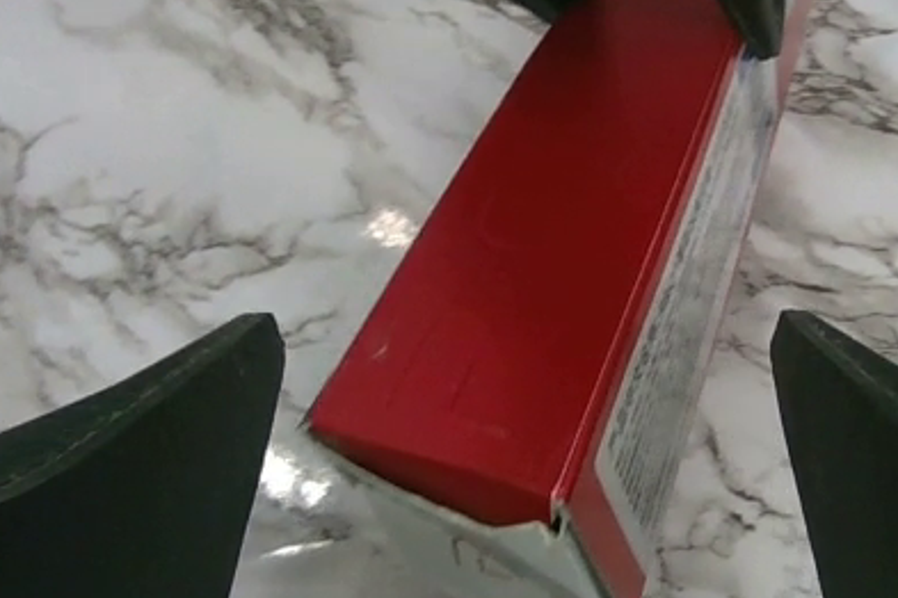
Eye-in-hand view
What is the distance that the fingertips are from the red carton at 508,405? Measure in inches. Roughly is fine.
1 in

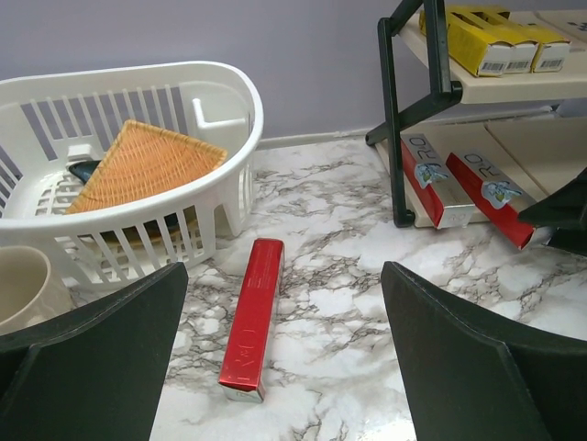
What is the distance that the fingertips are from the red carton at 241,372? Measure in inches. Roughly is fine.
10 in

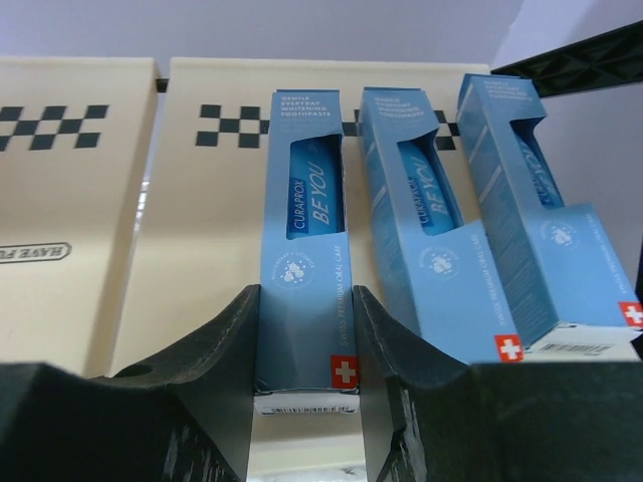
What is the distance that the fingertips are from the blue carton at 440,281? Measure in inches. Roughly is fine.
2 in

